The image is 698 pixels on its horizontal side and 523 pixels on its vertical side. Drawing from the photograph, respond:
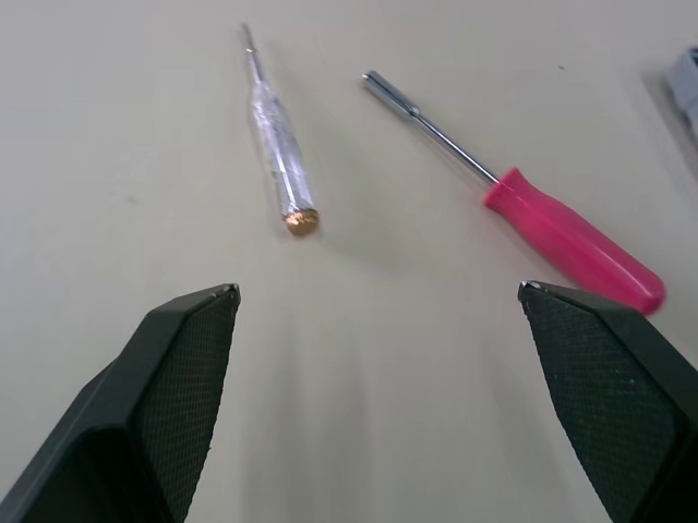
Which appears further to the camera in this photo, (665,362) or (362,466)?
(362,466)

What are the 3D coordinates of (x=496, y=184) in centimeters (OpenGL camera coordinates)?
(6.8, 3.7, -19.8)

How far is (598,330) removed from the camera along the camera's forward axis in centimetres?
7.2

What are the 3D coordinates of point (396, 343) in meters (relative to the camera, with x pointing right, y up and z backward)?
(0.018, -0.031, -0.167)

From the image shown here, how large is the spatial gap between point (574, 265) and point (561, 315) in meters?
0.118

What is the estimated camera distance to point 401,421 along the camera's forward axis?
0.153 m

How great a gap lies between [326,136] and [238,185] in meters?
0.050

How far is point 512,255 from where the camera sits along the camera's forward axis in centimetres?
19.4

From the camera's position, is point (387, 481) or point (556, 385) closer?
point (556, 385)

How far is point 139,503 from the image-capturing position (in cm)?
6.0

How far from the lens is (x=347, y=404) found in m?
0.154

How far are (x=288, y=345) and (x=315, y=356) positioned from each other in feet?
0.036

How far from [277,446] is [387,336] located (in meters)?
0.056

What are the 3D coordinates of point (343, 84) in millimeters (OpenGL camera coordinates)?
(-4, 95, -226)

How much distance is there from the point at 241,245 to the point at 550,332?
125mm

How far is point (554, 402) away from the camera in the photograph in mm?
88

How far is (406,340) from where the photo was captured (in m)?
0.167

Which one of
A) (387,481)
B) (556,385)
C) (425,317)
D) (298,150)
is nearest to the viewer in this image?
(556,385)

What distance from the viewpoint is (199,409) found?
0.076m

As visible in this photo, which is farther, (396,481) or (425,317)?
(425,317)

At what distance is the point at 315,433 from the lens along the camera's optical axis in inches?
5.81

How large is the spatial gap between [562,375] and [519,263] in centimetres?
11.6

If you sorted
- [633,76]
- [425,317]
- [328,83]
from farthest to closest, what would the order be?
[633,76] → [328,83] → [425,317]
